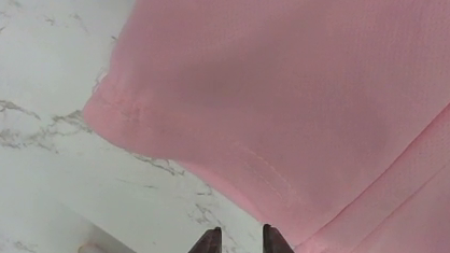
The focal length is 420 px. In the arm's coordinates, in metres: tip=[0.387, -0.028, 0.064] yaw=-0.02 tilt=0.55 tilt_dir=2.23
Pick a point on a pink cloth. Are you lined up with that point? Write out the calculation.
Pink cloth: pixel (371, 83)
Where the gripper would land: (285, 174)
Offset right in the image ~ 0.034 m
Offset up in the image ~ 0.045 m
Image right, in the arm's axes = (cos(yaw), sin(yaw)) = (cos(-0.02), sin(-0.02)) = (1.000, -0.020)
Image up, in the arm's axes = (-sin(yaw), cos(yaw)) = (0.020, 1.000)
Move = offset right * image right + offset up * image up = 0.034 * (1.000, -0.020) + 0.045 * (0.020, 1.000) = (0.035, 0.044) m
Target = tip + move = (0.387, -0.028) + (0.035, 0.044) = (0.422, 0.016) m
Distance to move = sqrt(0.035**2 + 0.044**2) = 0.056 m
Lined up (within 0.02 m)? 0.056 >= 0.02, so no
